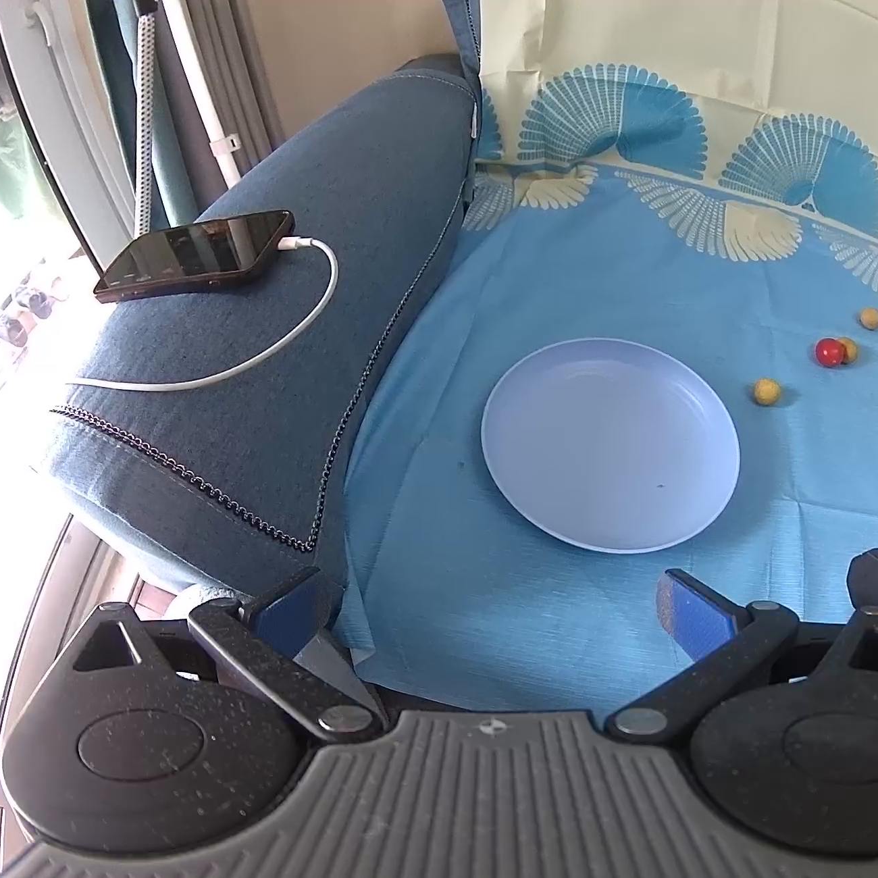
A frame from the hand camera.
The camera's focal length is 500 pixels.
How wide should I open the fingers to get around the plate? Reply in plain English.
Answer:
196 mm or so.
